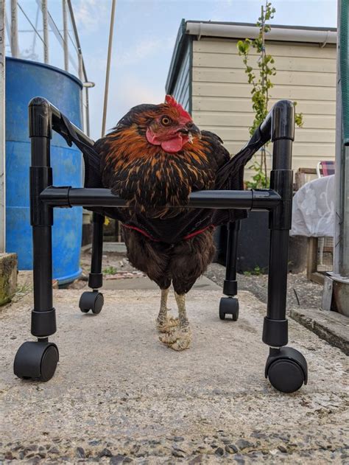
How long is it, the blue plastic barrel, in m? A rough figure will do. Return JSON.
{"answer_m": 0.8}
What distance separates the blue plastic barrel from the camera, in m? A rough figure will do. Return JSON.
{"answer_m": 1.9}
